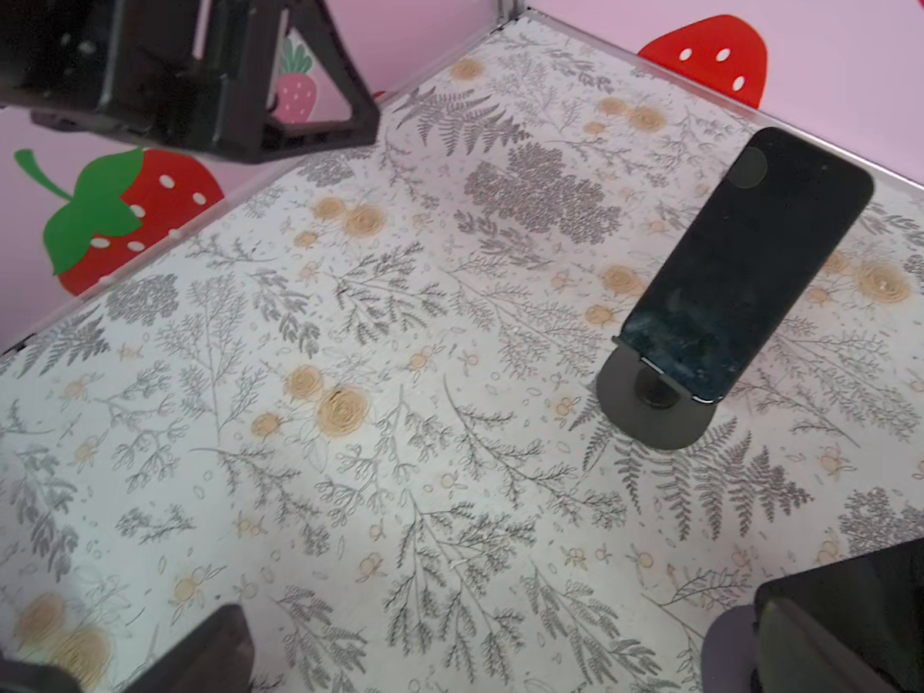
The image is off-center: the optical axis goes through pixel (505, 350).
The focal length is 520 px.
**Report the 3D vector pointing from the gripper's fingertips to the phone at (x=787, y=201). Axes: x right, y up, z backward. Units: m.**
(0.161, 0.125, -0.199)

